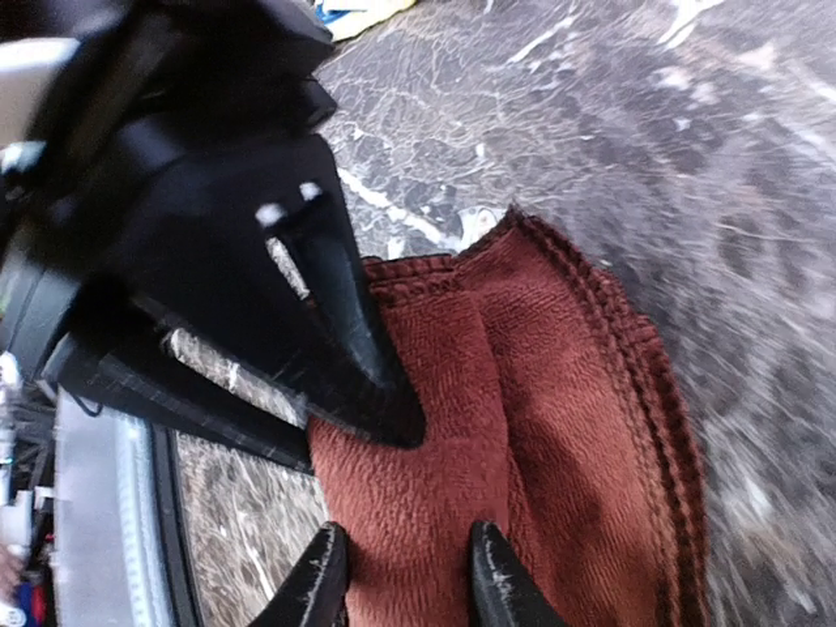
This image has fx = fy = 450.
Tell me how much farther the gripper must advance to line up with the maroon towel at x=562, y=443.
0.017 metres
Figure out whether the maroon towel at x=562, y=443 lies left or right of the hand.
right
